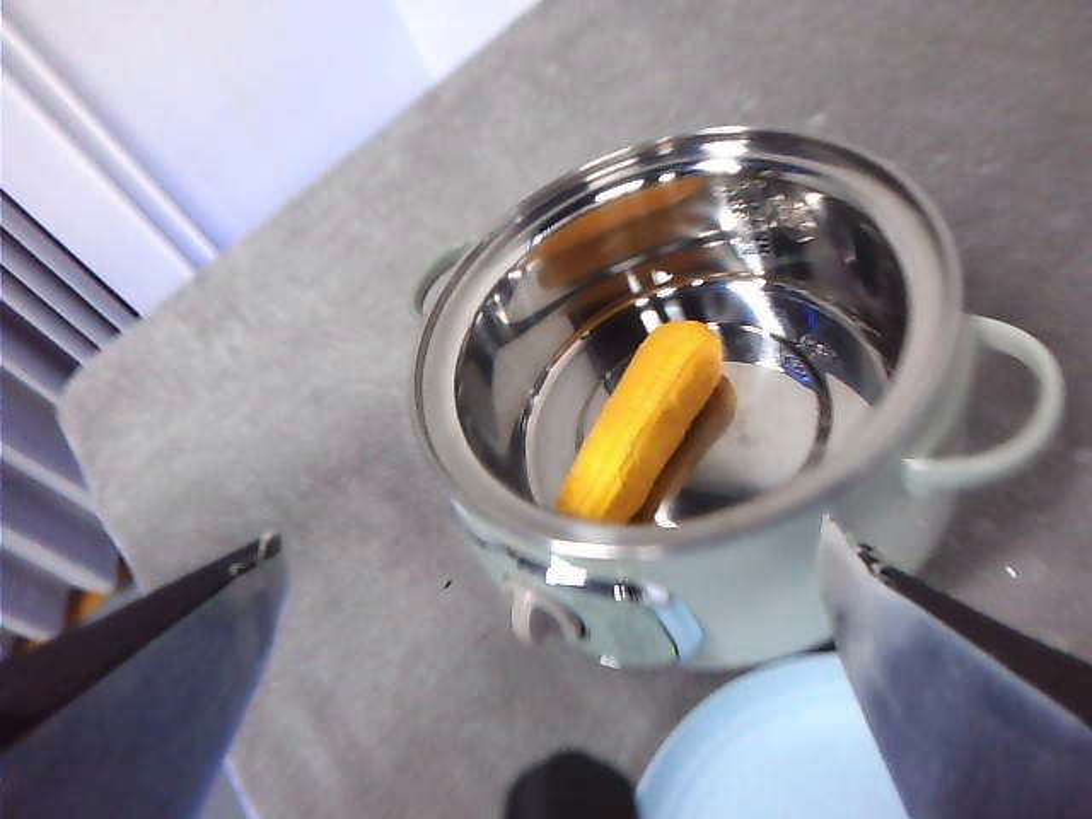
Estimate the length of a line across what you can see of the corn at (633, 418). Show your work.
Physical size ≈ 4.3 cm
Edges: (606, 400), (678, 449)
Size in the image = √((678 - 606)² + (449 - 400)²) = 87 px
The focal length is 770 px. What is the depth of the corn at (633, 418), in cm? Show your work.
Distance from the camera = focal length × physical size / size in the image = 770 × 4.3 / 87 = 38.1 cm
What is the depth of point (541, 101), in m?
0.734
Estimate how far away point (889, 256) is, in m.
0.323
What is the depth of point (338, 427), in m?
0.561
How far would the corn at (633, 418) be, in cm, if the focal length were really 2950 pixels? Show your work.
Distance from the camera = focal length × physical size / size in the image = 2950 × 4.3 / 87 = 145.8 cm
